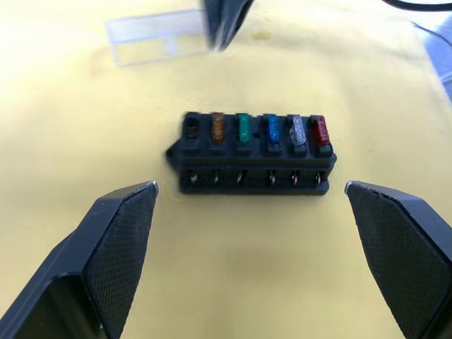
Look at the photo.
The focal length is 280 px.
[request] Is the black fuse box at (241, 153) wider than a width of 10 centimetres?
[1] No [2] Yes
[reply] [1] No
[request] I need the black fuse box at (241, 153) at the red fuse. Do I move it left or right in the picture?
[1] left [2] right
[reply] [2] right
